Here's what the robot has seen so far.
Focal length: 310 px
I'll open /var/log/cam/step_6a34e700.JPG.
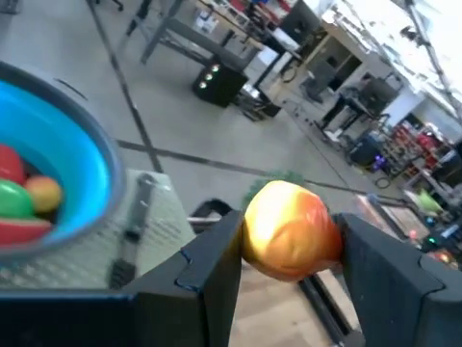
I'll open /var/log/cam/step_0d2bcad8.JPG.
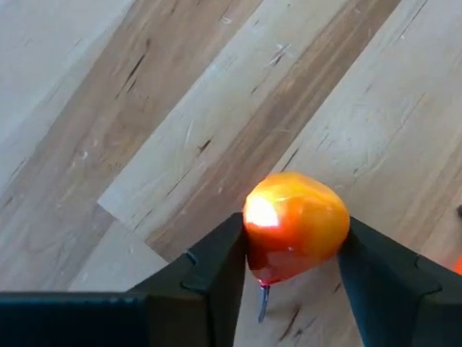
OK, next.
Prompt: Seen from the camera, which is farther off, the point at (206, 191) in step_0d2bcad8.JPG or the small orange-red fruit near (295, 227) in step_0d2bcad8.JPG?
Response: the point at (206, 191) in step_0d2bcad8.JPG

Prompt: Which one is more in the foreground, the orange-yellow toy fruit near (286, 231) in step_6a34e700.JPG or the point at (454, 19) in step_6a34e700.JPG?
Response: the orange-yellow toy fruit near (286, 231) in step_6a34e700.JPG

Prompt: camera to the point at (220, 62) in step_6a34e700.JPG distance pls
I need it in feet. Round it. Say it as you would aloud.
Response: twelve feet

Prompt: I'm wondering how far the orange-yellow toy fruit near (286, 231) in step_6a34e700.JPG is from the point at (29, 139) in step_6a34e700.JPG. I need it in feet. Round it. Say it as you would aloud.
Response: one foot

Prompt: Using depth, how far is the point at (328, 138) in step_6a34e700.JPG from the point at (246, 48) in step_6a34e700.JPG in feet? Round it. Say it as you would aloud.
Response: ten feet

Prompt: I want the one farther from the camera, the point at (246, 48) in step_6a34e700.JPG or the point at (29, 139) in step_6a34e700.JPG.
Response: the point at (246, 48) in step_6a34e700.JPG

